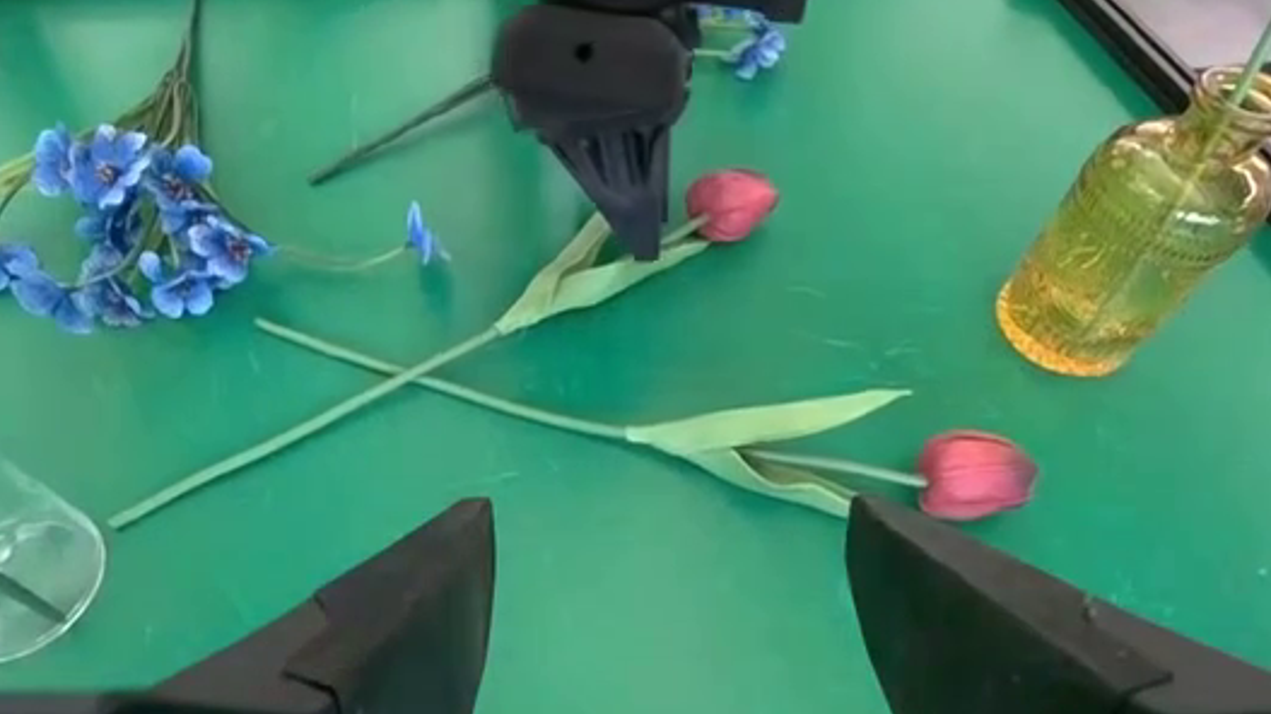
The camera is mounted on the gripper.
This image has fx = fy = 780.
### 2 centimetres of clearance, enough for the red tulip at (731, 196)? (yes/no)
no

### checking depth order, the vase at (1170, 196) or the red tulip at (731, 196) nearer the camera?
the vase

